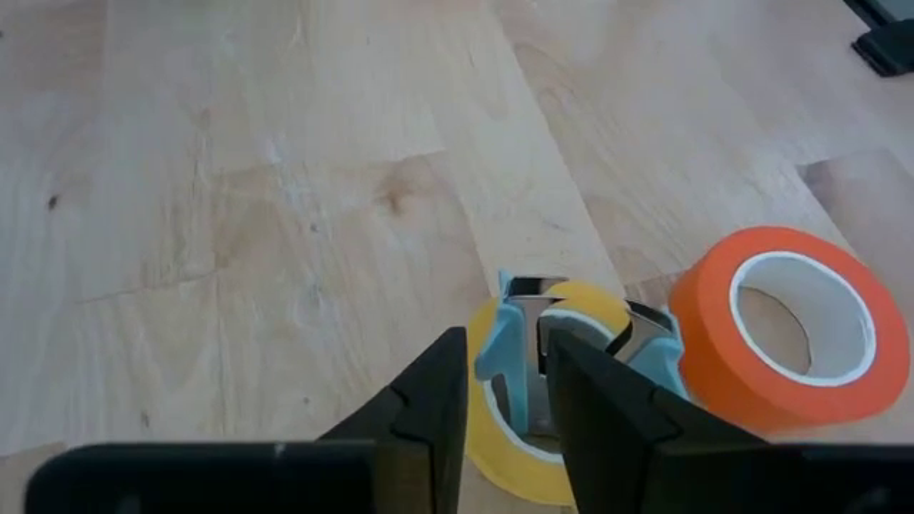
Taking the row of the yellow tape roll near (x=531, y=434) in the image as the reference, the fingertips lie above it.
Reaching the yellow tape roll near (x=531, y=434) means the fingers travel 1 cm to the right, 3 cm down and 0 cm forward.
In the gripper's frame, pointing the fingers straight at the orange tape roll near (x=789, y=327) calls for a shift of 10 cm to the right and 2 cm down.
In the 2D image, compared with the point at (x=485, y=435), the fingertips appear higher.
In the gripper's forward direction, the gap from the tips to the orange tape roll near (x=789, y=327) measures 5 cm.
